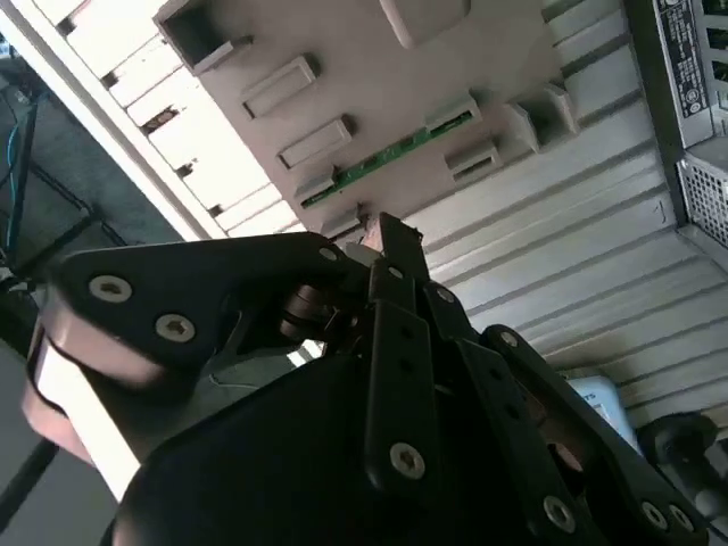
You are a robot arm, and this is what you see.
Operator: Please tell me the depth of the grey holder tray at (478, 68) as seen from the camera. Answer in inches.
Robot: 11.9 inches.
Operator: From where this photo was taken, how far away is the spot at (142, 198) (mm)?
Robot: 1283 millimetres.
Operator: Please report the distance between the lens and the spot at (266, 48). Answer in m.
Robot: 0.300 metres.
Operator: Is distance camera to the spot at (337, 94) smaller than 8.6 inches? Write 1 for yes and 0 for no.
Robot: 0
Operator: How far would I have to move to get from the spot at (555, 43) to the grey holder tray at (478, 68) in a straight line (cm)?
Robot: 5.3 centimetres.
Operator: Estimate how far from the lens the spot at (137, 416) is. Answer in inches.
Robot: 2.8 inches.
